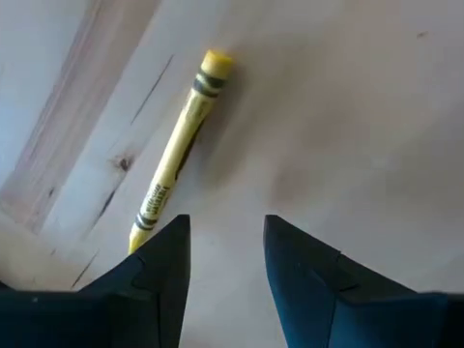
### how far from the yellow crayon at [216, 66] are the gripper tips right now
55 mm.

